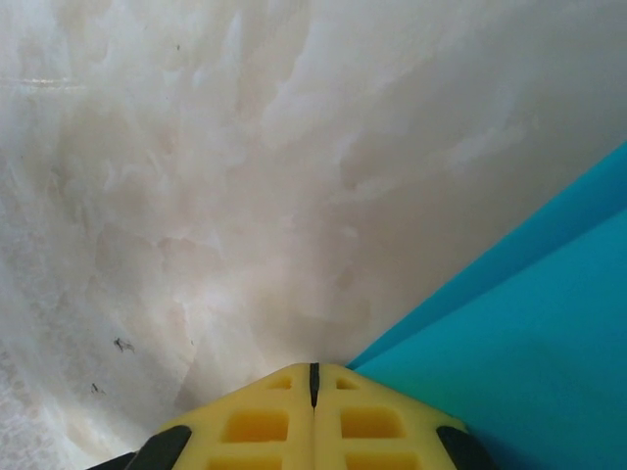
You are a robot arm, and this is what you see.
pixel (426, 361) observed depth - 74 mm
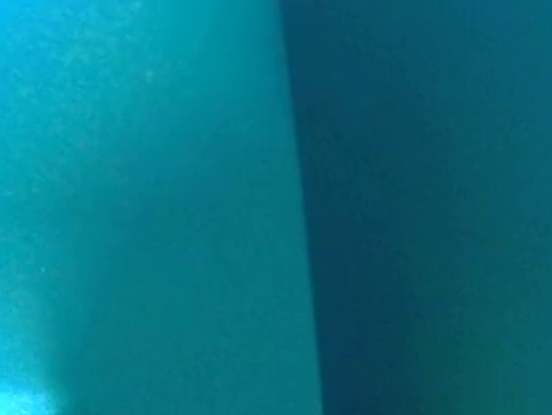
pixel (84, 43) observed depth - 77 mm
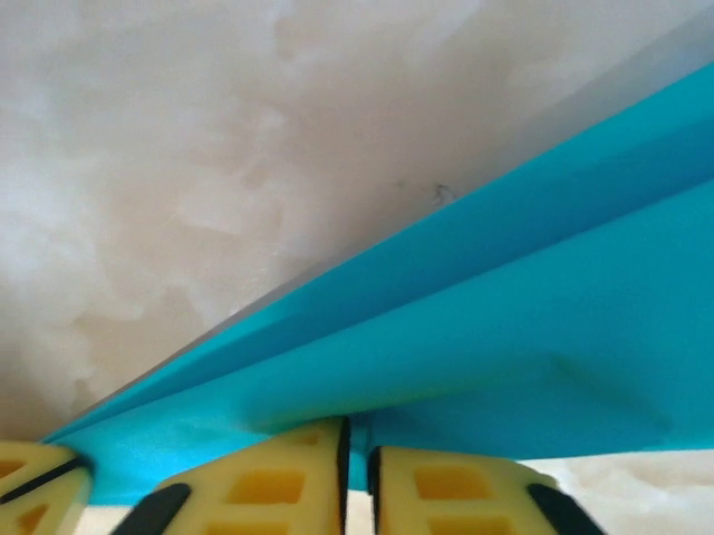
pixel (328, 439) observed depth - 78 mm
